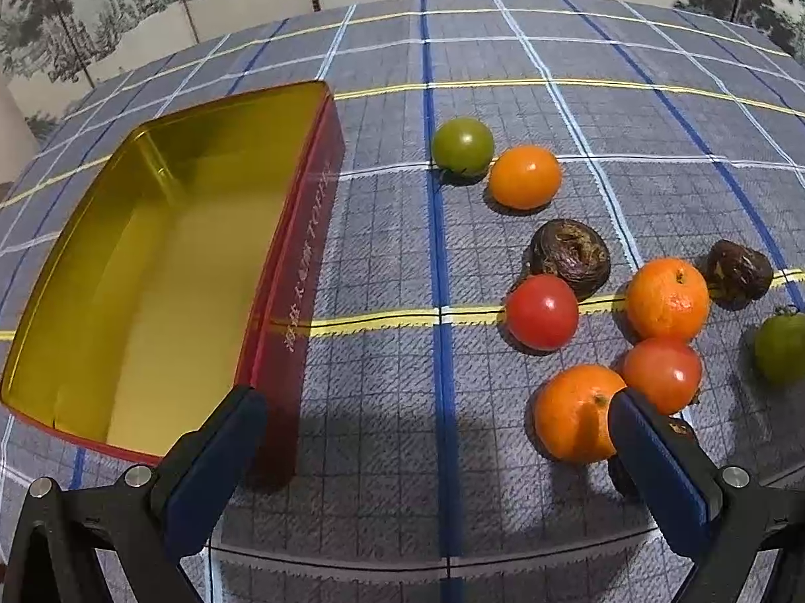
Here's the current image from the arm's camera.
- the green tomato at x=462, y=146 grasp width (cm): 3.5
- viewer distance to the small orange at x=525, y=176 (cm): 20.0
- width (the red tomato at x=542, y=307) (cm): 3.0
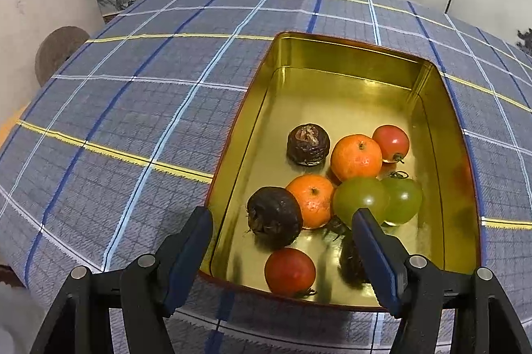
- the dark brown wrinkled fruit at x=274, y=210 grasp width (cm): 3.2
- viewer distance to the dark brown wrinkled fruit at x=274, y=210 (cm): 14.1
